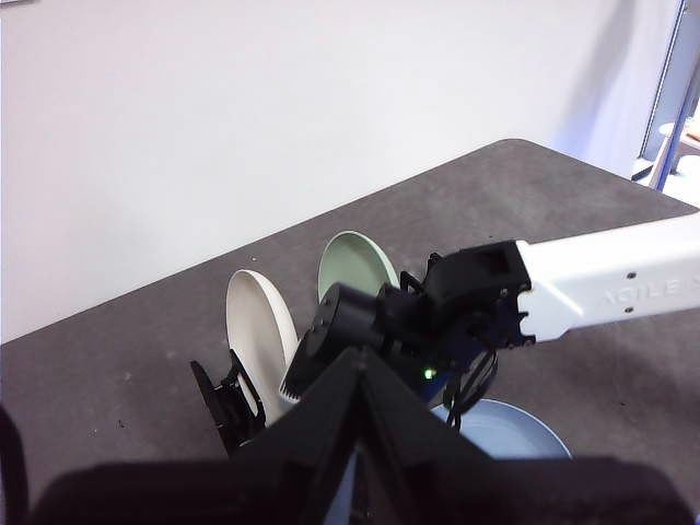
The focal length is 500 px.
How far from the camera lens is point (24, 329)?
2.665 ft

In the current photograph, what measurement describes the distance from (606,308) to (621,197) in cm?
74.9

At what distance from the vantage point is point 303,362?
14.46 inches

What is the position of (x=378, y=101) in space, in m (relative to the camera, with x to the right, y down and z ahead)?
(0.040, -0.317, 0.971)

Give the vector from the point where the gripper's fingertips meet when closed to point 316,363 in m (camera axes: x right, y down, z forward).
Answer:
(-0.031, 0.042, 0.228)

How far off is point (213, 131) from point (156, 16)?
0.603ft

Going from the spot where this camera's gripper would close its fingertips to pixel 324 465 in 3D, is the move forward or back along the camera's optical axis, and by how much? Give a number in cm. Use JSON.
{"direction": "back", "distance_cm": 4.3}

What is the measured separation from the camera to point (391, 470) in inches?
3.23

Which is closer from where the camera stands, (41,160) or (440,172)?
(41,160)

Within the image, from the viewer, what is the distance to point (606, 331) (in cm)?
72.5

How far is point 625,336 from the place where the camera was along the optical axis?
715mm

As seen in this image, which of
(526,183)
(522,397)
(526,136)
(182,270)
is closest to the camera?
(522,397)

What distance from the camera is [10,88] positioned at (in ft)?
2.09

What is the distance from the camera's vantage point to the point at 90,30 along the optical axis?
25.70 inches

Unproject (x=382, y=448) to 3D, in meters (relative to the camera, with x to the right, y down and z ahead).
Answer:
(0.004, 0.034, 0.090)

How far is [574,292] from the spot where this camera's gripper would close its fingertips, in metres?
0.26

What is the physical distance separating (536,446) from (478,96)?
799 millimetres

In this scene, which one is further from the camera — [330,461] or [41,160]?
[41,160]

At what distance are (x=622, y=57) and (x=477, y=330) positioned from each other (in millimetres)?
1320

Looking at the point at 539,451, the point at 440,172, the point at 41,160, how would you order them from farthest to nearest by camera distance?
the point at 440,172 > the point at 41,160 > the point at 539,451

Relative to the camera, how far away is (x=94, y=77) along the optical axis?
0.68 metres

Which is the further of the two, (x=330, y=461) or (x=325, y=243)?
(x=325, y=243)

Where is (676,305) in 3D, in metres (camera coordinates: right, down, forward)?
(0.226, 0.030, 0.354)

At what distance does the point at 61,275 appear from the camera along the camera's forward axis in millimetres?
802

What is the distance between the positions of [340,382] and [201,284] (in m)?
0.82

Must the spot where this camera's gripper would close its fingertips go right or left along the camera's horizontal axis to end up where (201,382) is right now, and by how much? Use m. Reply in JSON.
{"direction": "left", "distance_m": 0.203}

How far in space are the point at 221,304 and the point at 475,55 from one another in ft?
2.39
